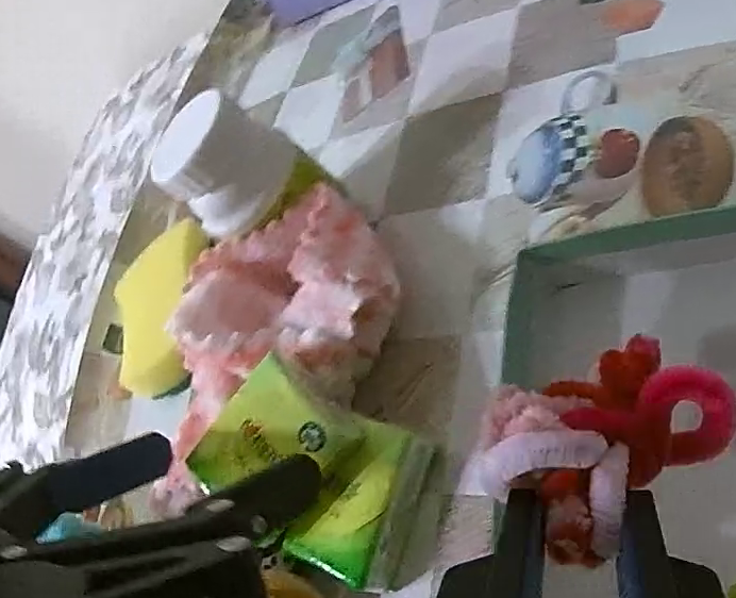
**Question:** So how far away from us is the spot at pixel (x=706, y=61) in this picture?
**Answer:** approx. 247 millimetres

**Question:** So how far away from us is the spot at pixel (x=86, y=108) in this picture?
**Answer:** approx. 870 millimetres

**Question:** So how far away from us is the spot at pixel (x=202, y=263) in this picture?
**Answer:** approx. 309 millimetres

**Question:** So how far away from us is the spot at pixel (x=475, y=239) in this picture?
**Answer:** approx. 286 millimetres

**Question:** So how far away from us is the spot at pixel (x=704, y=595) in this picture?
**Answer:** approx. 78 millimetres

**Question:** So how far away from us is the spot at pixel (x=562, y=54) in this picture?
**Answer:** approx. 303 millimetres

